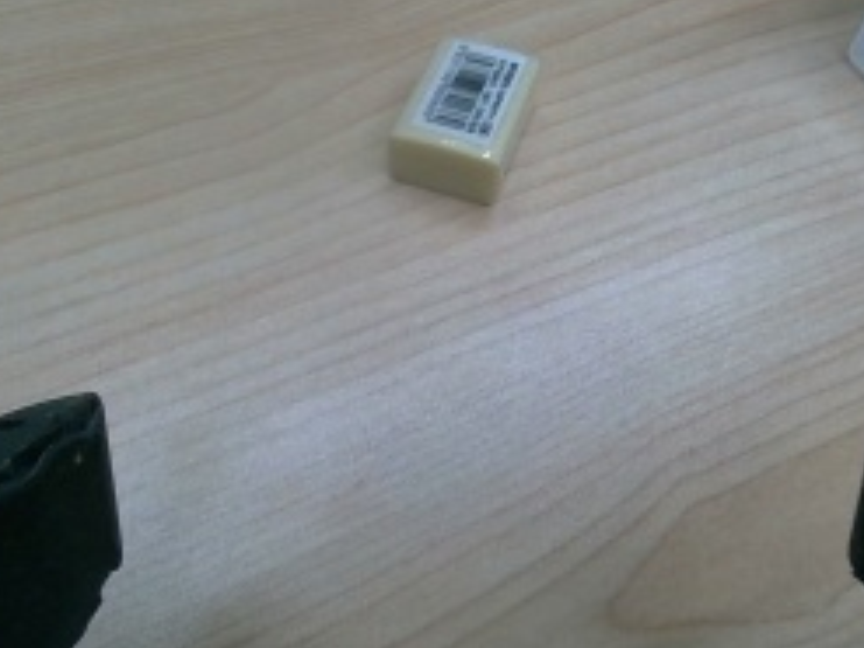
Query: What width must the gripper clear to close on the small cream eraser at column 456, row 131?
[1] 23 millimetres
[2] 46 millimetres
Result: 1
Query: What's the camera depth reading for the small cream eraser at column 456, row 131?
[1] 206 millimetres
[2] 146 millimetres
Result: 2
